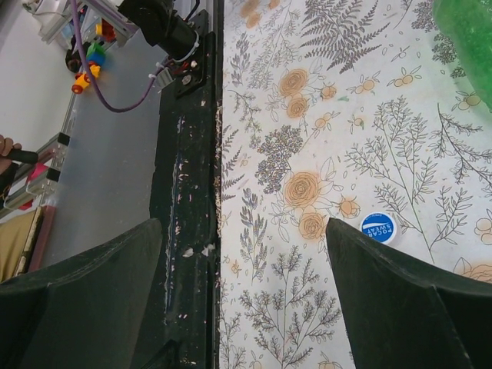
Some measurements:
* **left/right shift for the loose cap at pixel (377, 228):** right: 10.6 centimeters
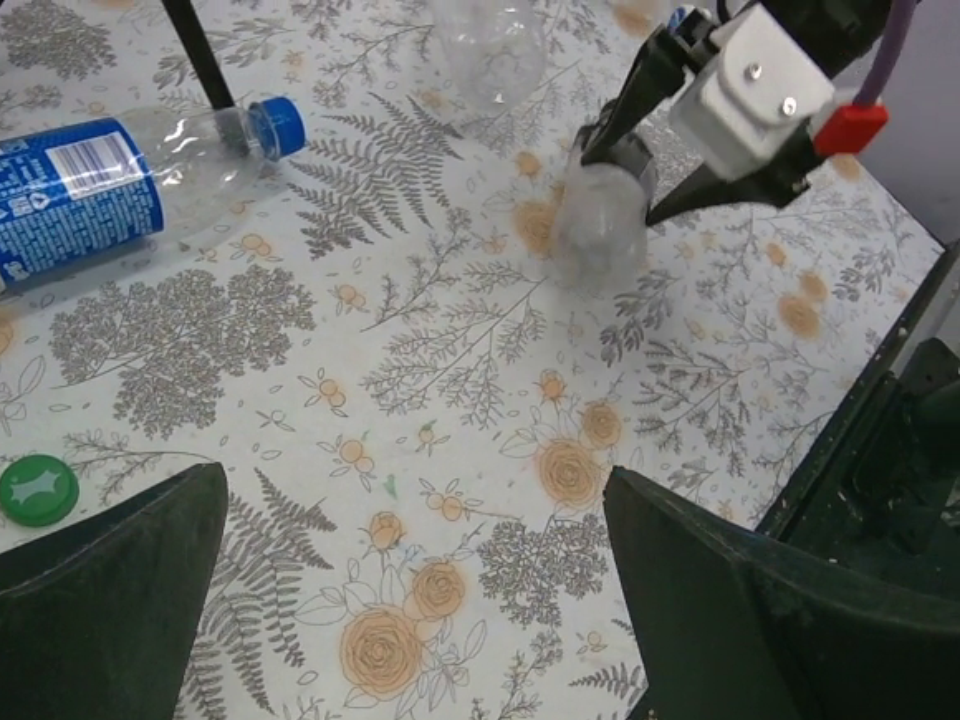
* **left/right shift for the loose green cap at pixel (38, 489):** left: 16.1 centimeters
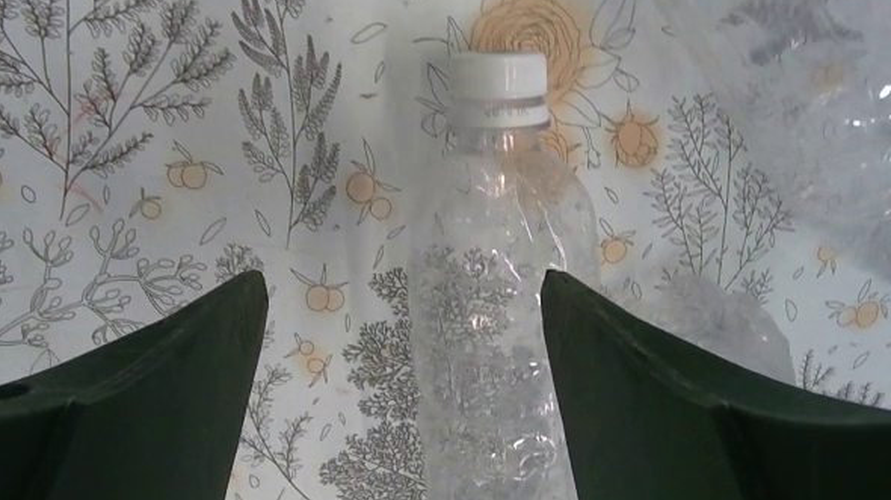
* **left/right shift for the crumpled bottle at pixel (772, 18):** right: 13.6 centimeters
